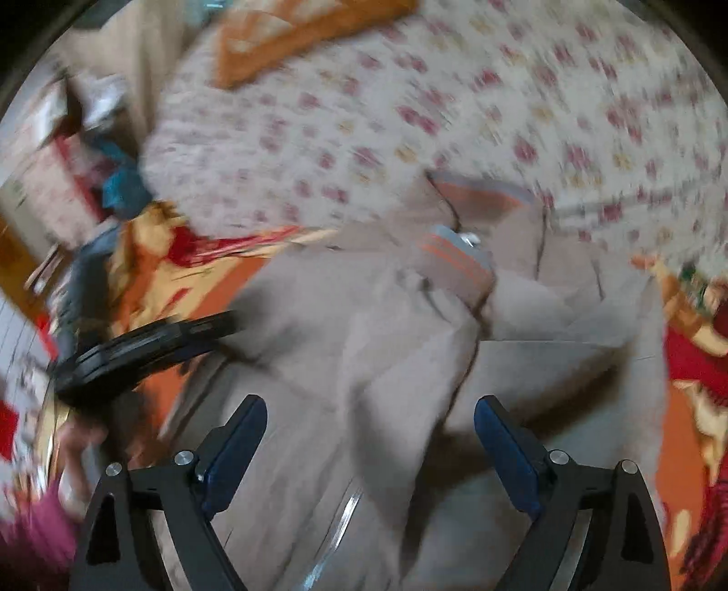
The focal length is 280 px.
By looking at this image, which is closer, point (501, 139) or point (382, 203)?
point (501, 139)

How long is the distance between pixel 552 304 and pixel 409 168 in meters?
0.21

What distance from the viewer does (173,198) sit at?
0.57 meters

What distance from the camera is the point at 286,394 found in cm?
20.7

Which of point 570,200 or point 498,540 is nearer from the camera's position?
point 498,540

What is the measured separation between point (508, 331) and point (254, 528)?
22.6cm

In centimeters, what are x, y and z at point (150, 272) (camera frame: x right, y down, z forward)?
(-49.0, -11.3, 49.3)

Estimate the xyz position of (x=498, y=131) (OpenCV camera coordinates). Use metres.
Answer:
(0.141, -0.204, 0.224)

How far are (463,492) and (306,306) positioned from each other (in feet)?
0.68

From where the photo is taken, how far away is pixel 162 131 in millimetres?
494

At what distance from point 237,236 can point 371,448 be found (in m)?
0.49

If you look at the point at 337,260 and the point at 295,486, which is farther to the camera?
the point at 337,260

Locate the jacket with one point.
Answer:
(364, 363)

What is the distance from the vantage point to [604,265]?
17.7cm

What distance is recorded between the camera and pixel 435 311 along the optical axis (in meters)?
0.20

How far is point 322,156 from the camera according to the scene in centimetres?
33.6

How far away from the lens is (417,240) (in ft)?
0.91

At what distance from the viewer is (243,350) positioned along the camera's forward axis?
0.810ft
